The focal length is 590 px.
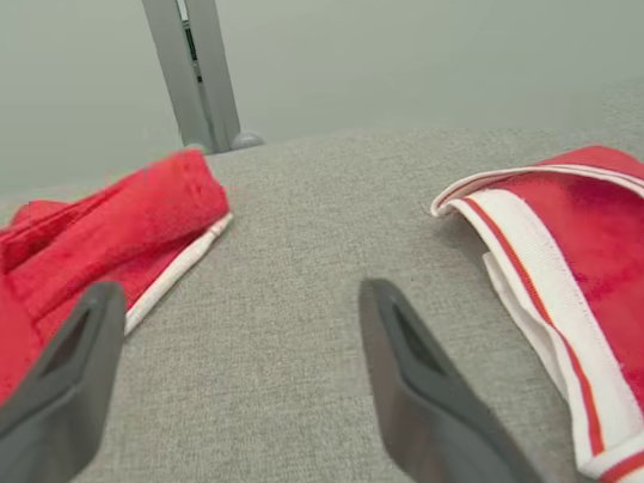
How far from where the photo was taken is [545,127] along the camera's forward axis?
13.82 inches

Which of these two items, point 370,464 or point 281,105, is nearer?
point 370,464

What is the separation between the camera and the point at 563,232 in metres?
0.234

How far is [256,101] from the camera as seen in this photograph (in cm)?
67.1

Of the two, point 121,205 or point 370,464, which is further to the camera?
point 121,205

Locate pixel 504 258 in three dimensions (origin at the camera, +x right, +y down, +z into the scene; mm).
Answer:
(66, 7, 231)

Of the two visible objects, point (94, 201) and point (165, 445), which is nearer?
point (165, 445)

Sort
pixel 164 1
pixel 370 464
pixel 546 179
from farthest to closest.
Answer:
1. pixel 164 1
2. pixel 546 179
3. pixel 370 464

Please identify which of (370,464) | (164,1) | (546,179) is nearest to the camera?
(370,464)

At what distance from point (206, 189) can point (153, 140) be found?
0.422 meters

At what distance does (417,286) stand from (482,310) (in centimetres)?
2.6

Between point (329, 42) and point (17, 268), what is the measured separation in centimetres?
47.5

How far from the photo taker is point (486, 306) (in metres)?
0.234

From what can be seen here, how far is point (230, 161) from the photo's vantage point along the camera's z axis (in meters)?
0.385

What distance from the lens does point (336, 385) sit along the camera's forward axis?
0.689ft

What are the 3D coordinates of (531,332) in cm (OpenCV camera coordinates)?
(7.0, 3.2, 21.6)

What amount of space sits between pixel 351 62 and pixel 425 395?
61.3 cm

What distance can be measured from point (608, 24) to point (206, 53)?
1.384 feet

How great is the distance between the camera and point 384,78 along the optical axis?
0.672m

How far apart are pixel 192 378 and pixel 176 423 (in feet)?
0.067

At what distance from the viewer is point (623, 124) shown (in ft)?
1.125

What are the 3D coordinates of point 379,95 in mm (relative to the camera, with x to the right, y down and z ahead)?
(61, -163, 683)

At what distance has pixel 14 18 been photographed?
573mm
